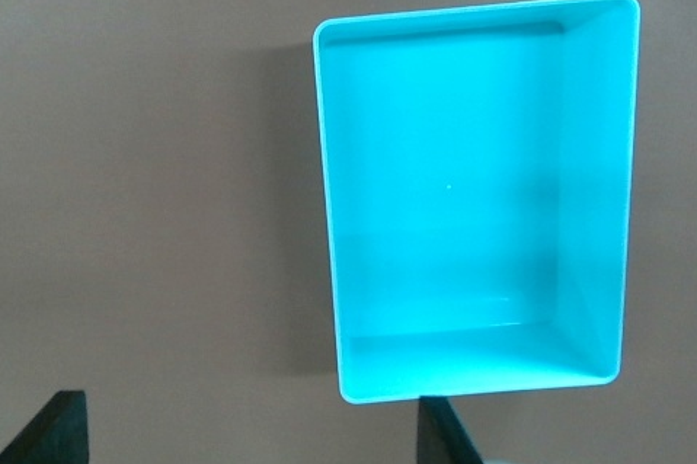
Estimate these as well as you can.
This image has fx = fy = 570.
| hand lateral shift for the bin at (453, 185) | Right by 17cm. |
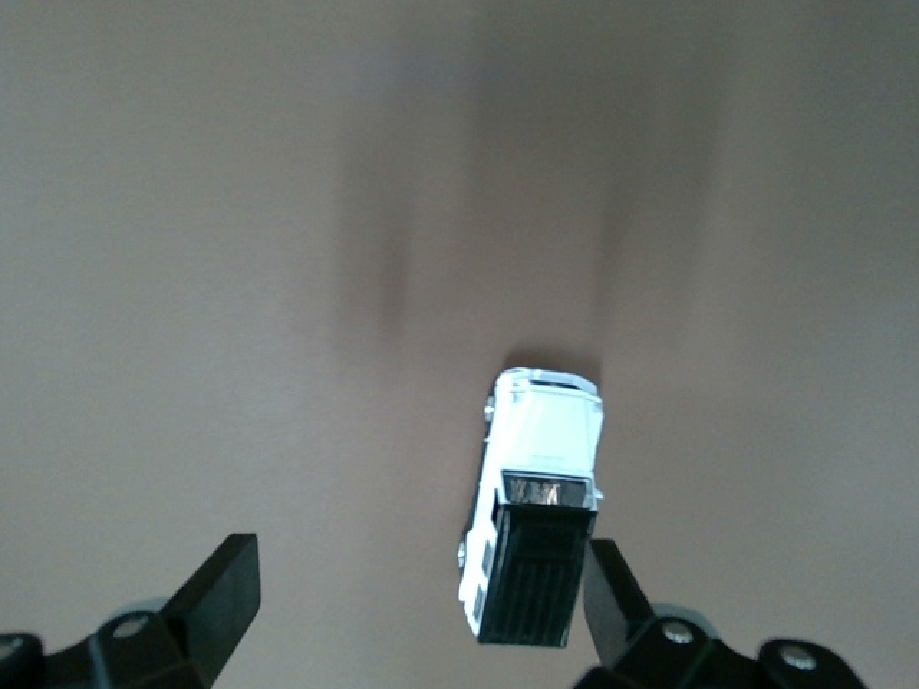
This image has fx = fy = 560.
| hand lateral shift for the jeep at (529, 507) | Right by 4cm. |
